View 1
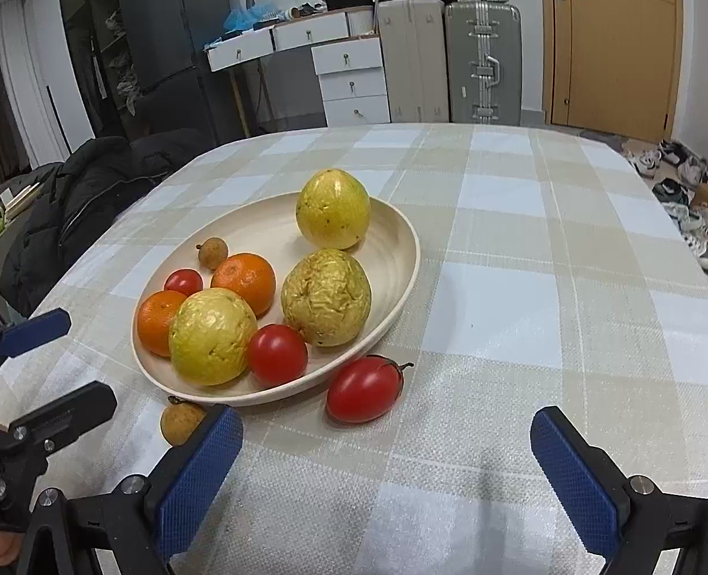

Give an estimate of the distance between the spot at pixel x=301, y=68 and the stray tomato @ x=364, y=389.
2551 mm
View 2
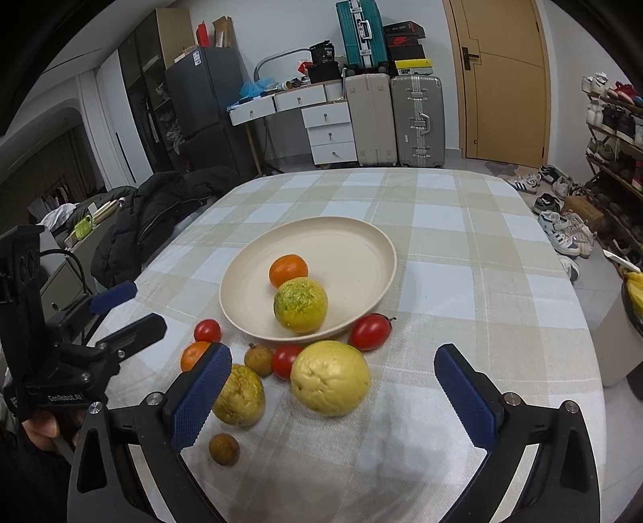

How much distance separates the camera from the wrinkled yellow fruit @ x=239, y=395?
166 mm
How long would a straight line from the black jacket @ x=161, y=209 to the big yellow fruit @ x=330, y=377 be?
947 mm
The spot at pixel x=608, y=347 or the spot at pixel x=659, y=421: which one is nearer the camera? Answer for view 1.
the spot at pixel x=659, y=421
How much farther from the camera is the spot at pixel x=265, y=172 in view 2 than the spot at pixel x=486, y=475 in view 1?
2401 mm
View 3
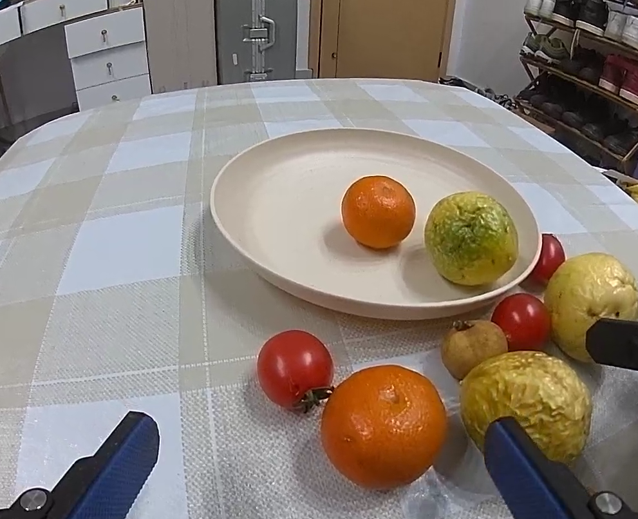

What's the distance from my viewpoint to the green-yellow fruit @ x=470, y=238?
221 mm
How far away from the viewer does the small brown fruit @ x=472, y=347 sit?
188 mm
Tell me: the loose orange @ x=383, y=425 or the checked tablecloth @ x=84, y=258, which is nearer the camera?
the loose orange
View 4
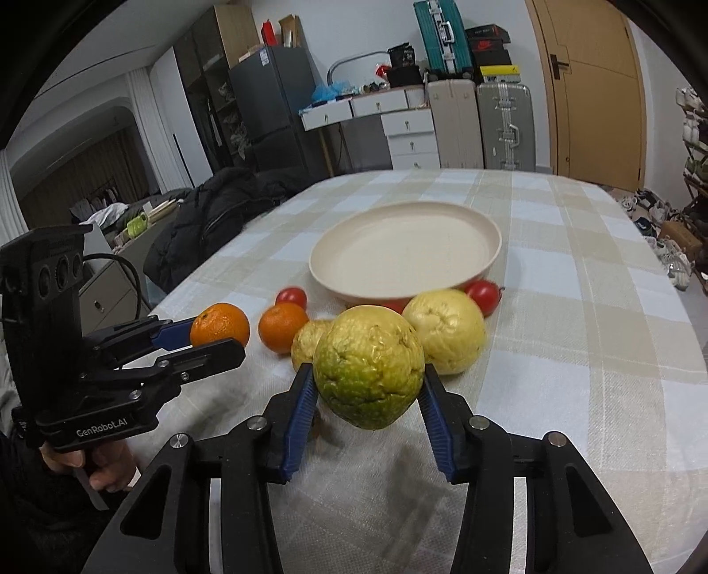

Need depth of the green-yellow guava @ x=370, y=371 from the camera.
101 mm
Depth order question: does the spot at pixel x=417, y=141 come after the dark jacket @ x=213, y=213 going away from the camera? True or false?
true
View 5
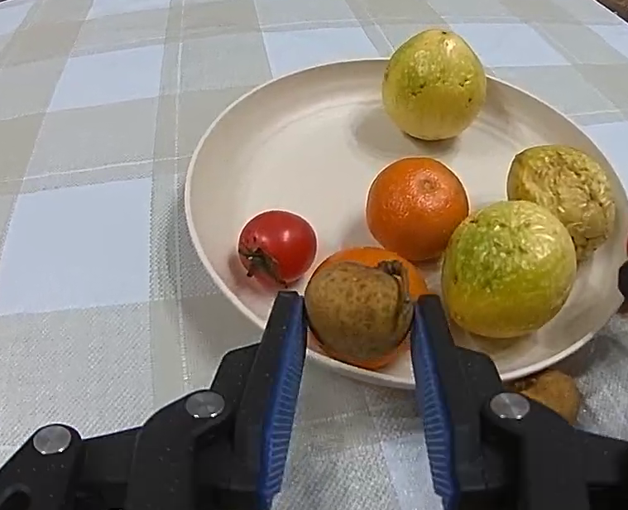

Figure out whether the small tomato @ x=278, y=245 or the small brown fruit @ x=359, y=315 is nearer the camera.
the small brown fruit
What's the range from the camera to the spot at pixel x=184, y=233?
282 mm
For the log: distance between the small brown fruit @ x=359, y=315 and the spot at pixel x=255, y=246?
118 mm
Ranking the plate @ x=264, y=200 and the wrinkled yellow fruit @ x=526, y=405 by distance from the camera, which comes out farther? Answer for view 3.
the plate
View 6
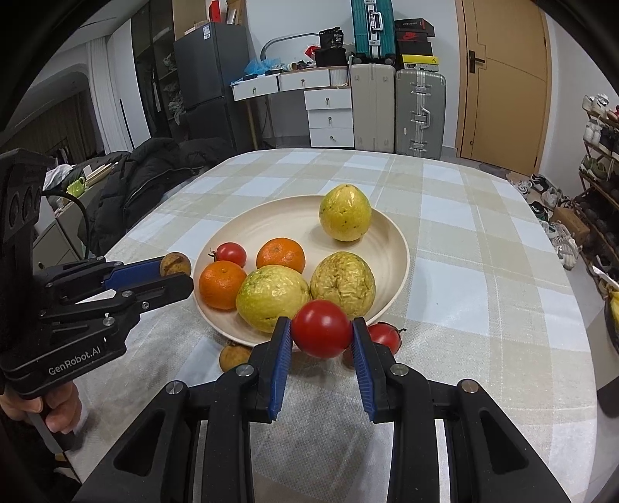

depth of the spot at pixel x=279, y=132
2301 mm
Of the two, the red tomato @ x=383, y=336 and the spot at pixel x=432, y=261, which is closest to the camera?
the red tomato @ x=383, y=336
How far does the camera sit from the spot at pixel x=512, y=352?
155 mm
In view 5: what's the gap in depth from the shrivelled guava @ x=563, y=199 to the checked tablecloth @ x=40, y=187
70 mm
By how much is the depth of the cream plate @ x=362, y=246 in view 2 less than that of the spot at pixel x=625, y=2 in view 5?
1231 mm
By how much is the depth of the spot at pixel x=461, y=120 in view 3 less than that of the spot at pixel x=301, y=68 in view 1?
1600 mm
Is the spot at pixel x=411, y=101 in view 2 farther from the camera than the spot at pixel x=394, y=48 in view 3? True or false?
false
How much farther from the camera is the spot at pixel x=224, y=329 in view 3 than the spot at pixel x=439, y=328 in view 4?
70 mm
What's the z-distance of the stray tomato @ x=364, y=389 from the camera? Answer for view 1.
163 mm
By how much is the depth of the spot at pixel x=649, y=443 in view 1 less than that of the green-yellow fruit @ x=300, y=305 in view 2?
102 mm
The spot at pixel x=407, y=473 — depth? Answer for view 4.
140 mm
